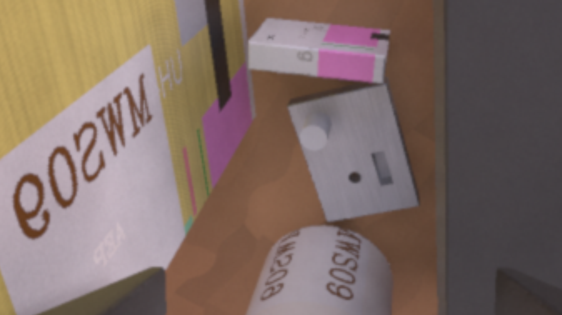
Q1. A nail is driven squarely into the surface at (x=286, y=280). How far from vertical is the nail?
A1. 90°

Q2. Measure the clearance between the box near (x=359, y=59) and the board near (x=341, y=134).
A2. 1 centimetre

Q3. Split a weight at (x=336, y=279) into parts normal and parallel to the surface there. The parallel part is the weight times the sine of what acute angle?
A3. 90°

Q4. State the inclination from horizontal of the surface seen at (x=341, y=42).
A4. 90°

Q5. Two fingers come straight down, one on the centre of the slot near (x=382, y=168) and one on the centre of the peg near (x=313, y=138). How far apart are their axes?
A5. 4 centimetres

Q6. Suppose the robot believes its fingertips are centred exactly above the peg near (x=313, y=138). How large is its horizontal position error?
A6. 3 centimetres

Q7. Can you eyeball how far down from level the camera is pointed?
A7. 59°

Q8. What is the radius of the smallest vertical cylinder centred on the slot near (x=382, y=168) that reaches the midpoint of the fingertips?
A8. 5 centimetres

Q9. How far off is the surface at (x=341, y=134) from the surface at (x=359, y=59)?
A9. 6 centimetres

